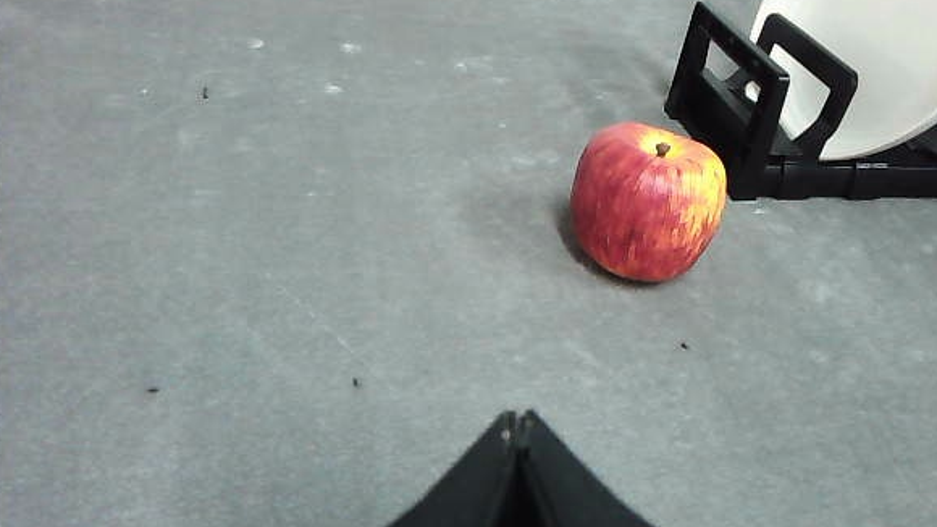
fingertip-to-apple at (647,196) lateral offset - 58 millimetres to the right.
the apple at (647,196) ahead of fingertips along the gripper's pointing direction - 210 millimetres.
